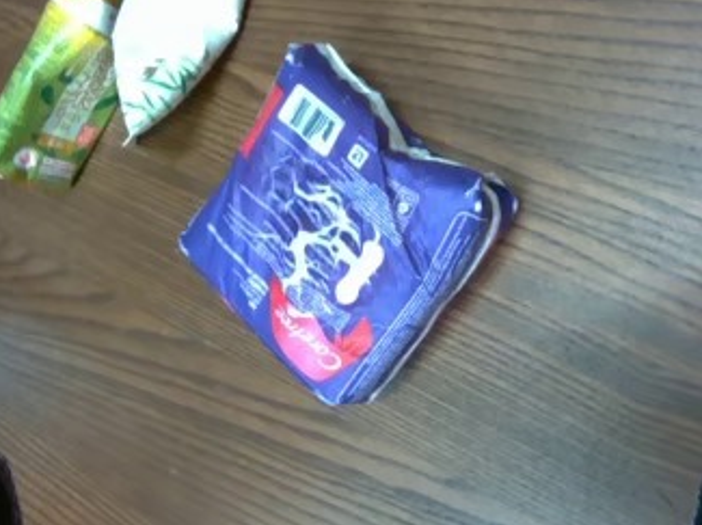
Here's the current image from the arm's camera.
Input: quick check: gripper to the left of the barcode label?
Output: no
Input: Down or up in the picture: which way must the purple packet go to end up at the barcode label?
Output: up
